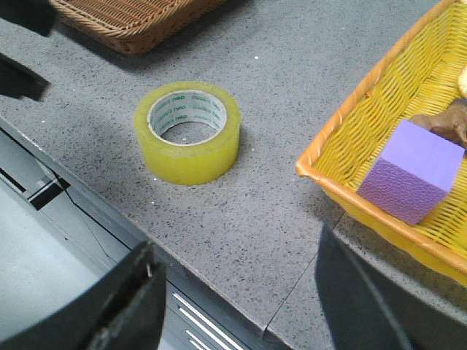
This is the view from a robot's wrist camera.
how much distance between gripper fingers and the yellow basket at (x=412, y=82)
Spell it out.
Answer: forty-two centimetres
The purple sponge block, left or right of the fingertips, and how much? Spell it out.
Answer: fifteen centimetres right
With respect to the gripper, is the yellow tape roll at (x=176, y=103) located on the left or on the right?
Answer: left
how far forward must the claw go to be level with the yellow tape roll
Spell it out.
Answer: thirty-one centimetres
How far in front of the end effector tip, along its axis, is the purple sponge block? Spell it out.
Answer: eighteen centimetres
